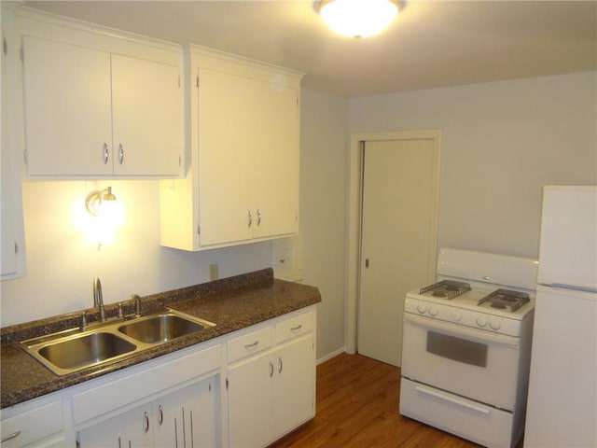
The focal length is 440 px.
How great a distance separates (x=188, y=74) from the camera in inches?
94.7

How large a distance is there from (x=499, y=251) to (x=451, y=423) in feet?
4.13

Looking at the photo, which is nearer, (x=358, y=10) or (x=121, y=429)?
(x=358, y=10)

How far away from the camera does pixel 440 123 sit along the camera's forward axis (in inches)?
138

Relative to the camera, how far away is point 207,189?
254 cm

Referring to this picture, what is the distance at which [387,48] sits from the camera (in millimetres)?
2324

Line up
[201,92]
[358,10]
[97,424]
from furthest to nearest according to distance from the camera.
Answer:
1. [201,92]
2. [97,424]
3. [358,10]

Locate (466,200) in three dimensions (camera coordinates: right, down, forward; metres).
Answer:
(1.30, -0.18, 3.40)

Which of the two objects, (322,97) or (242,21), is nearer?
(242,21)

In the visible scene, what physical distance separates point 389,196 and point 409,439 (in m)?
1.93

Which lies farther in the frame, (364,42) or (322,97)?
(322,97)

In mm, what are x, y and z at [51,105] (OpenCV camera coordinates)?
(-1084, -519, 1937)

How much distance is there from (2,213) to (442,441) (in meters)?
2.86

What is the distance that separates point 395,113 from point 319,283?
160 cm

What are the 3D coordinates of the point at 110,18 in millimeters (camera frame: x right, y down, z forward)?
(-830, -909, 1946)

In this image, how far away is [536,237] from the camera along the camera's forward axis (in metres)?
3.08

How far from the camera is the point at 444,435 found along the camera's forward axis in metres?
2.99

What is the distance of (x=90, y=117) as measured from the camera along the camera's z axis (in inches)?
81.6

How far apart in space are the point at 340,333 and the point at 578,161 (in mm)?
2423

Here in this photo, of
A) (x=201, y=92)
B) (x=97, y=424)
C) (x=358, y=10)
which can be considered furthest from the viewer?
(x=201, y=92)

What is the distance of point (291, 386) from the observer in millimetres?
2840

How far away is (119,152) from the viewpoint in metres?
2.20

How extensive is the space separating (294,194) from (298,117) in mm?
537
